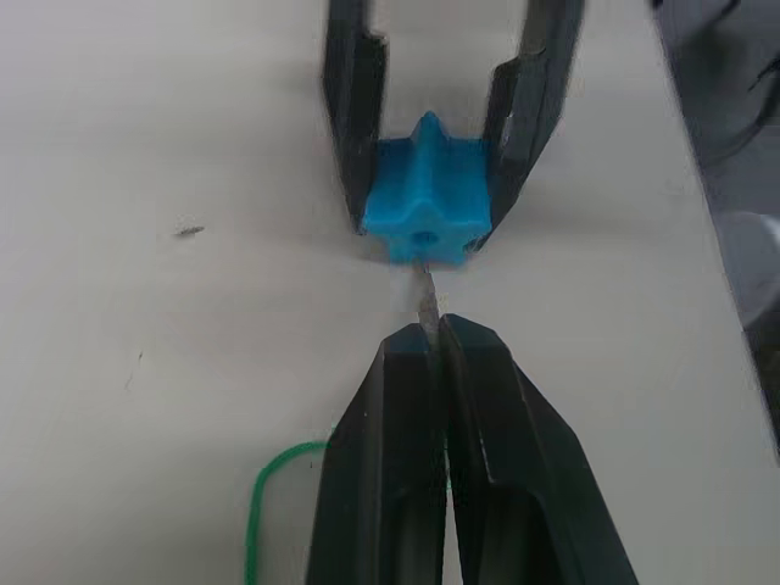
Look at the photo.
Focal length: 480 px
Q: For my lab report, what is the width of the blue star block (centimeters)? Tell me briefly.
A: Side to side, the width of the blue star block is about 3cm.
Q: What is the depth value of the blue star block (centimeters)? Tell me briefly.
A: The estimated depth of the blue star block from the camera is 11cm.
